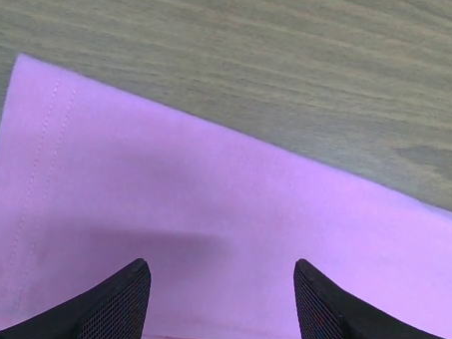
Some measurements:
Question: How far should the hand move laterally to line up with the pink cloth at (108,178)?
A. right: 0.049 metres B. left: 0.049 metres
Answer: B. left: 0.049 metres

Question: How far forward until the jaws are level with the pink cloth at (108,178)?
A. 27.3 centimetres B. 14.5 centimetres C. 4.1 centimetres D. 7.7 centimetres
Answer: C. 4.1 centimetres

